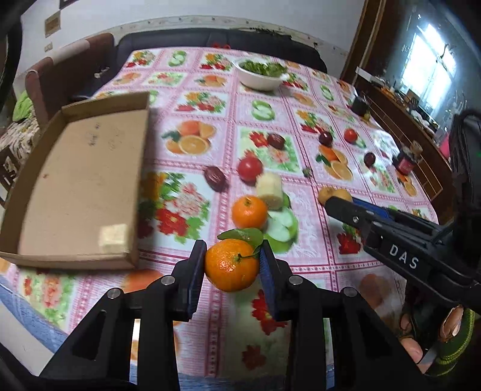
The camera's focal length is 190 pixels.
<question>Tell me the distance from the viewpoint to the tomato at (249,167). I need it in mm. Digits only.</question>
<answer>210</answer>
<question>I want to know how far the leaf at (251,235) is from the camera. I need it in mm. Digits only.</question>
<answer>116</answer>
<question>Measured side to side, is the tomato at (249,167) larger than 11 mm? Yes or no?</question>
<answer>yes</answer>
